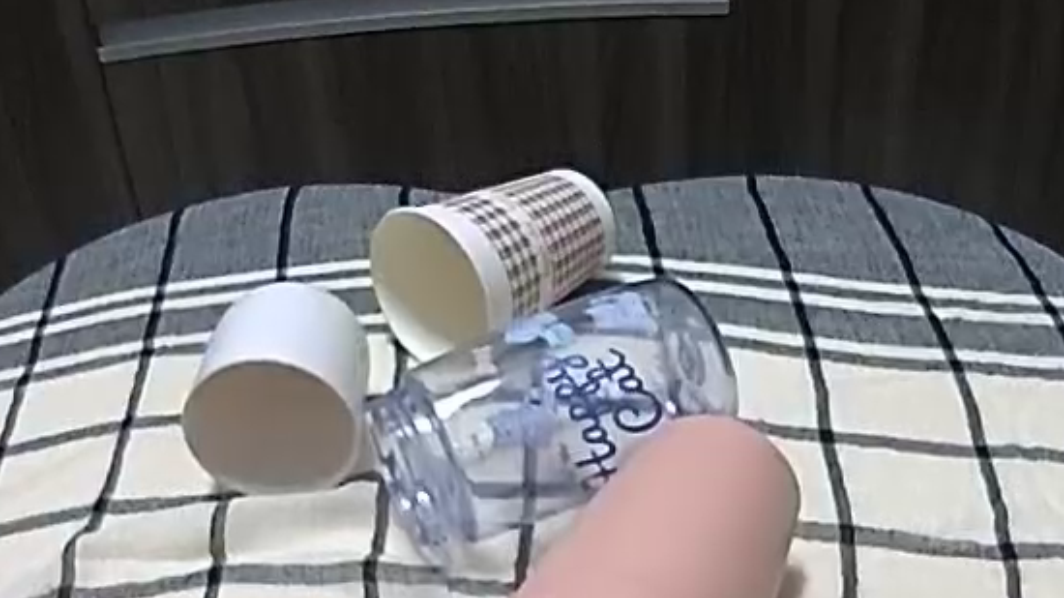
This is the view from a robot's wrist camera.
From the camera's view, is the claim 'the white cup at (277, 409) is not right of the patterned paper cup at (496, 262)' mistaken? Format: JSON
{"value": "no"}
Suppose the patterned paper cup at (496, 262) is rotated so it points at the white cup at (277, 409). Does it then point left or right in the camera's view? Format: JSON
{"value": "left"}
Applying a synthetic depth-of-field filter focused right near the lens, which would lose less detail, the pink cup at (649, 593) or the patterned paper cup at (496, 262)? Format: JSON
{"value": "the pink cup"}
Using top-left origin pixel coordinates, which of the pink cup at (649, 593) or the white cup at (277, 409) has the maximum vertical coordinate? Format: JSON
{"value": "the pink cup"}
